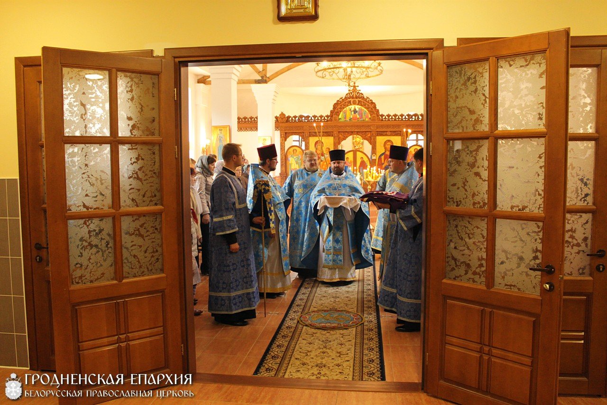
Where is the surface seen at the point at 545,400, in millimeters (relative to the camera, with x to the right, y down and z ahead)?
(1402, 1148, 2785)

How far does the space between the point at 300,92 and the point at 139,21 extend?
1385cm

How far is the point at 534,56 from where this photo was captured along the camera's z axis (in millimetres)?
2736

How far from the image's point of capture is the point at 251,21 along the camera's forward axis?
3355mm

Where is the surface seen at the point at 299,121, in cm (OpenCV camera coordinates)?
(-12, -248, 1479)

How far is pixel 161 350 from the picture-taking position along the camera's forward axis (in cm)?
344

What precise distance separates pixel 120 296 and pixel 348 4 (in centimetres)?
251

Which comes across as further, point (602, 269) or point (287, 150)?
point (287, 150)

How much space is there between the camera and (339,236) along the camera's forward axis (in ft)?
20.5

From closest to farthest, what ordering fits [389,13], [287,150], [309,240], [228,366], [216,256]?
[389,13] < [228,366] < [216,256] < [309,240] < [287,150]

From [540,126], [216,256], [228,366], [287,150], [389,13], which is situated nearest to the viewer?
[540,126]

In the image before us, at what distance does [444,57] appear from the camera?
304 centimetres

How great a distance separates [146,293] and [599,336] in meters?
3.12

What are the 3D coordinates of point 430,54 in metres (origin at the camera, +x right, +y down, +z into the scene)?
(0.83, -0.97, 3.14)

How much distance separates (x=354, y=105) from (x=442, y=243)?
38.3 ft

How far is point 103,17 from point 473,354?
11.3 feet

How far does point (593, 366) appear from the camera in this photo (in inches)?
130

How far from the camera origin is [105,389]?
3252 mm

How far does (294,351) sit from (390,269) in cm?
137

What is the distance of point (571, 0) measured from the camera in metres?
3.10

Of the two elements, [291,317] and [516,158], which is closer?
[516,158]

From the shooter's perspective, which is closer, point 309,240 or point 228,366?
point 228,366

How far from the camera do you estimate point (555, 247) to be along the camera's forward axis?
8.80ft
